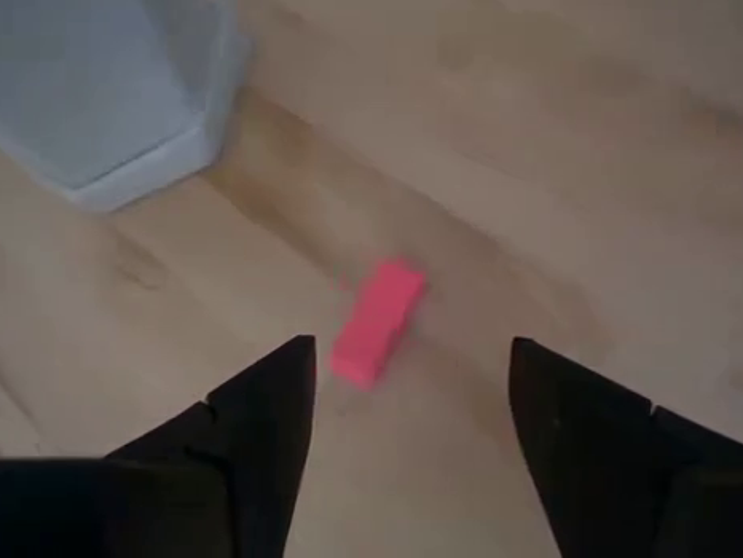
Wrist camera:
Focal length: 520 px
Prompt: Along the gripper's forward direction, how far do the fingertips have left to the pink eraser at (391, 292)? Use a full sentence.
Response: The fingertips would come level with the pink eraser at (391, 292) after a forward move of 0.095 metres.

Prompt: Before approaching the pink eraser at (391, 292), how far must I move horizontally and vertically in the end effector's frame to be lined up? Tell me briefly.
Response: Shift 0.004 metres to the left and 0.021 metres down.

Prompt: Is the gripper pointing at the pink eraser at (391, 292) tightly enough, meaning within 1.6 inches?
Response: yes

